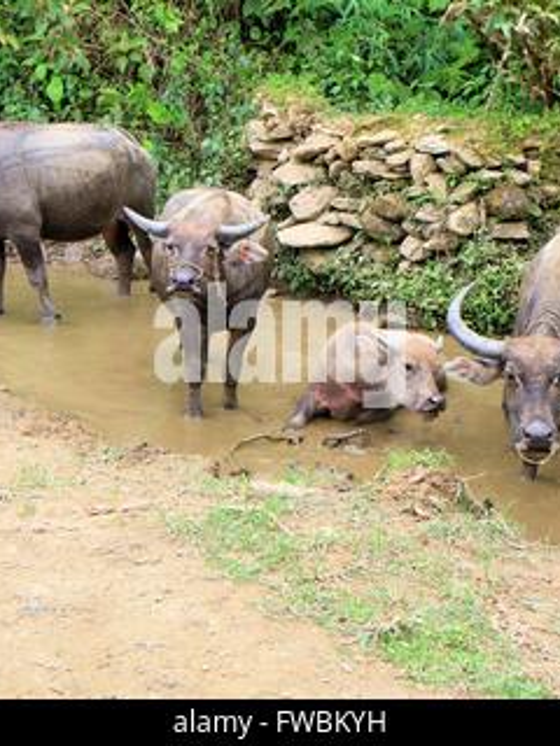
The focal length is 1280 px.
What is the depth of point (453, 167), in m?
10.04
